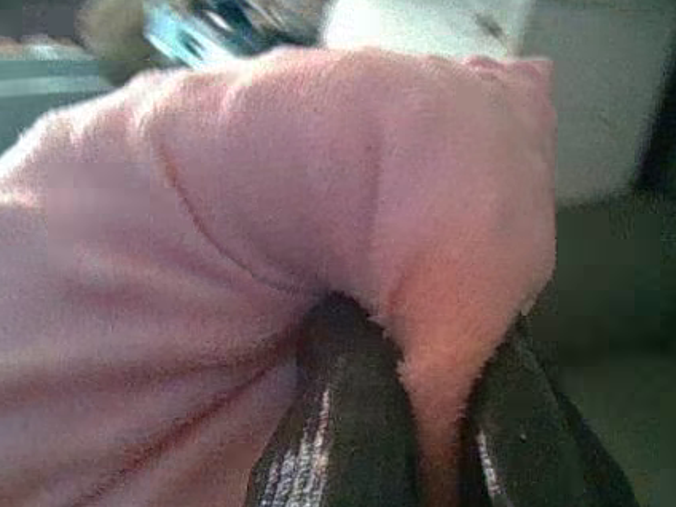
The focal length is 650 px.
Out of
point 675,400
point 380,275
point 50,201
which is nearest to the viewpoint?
point 380,275

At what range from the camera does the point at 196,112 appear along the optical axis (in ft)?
0.32

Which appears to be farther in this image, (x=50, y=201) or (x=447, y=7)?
(x=447, y=7)

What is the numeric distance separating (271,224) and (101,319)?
1.15 inches

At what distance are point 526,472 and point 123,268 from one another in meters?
0.07

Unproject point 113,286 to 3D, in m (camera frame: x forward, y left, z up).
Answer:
(0.096, 0.033, -0.005)

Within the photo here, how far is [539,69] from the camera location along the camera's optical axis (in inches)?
4.86

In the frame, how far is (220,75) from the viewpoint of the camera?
0.329 ft

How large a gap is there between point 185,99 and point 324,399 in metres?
0.06

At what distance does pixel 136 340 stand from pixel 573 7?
810 millimetres

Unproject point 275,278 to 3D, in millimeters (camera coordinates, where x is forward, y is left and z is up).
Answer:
(94, 9, -4)

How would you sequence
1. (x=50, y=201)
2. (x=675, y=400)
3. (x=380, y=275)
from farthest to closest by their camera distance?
(x=675, y=400) > (x=50, y=201) > (x=380, y=275)

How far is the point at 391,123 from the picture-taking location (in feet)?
0.27

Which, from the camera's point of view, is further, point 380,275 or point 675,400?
point 675,400

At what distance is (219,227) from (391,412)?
0.140ft

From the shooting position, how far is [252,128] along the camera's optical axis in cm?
9.0

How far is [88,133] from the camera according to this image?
0.347 ft

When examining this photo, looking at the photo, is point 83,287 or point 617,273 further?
point 617,273

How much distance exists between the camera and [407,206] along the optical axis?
0.257 ft

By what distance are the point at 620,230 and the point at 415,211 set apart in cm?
90.1

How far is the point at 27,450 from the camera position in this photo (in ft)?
0.28

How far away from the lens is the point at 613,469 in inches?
2.39

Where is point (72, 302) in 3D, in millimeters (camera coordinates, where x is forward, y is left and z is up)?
(95, 39, -7)
